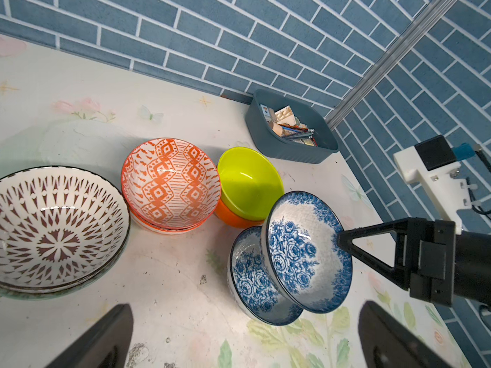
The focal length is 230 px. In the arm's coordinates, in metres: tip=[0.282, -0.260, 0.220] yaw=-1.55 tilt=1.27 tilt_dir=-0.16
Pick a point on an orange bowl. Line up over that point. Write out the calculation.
Orange bowl: at (230, 217)
Spot straight below the gripper: (134, 365)
Gap right in the image ≈ 0.074 m
Gap up in the image ≈ 0.156 m
Image right, in the arm's axes = (cos(yaw), sin(yaw)) = (cos(-1.55), sin(-1.55)) = (0.021, -1.000)
Image up, in the arm's axes = (-sin(yaw), cos(yaw)) = (1.000, 0.021)
Move = gap right · image right + gap up · image up = 0.074 · (0.021, -1.000) + 0.156 · (1.000, 0.021) = (0.158, -0.071) m
Goal = tip + move = (0.282, -0.260) + (0.158, -0.071) = (0.440, -0.331) m
Distance to move = √(0.158² + (-0.071)²) = 0.173 m
Already lined up (within 0.02 m)? 0.173 ≥ 0.02, so no
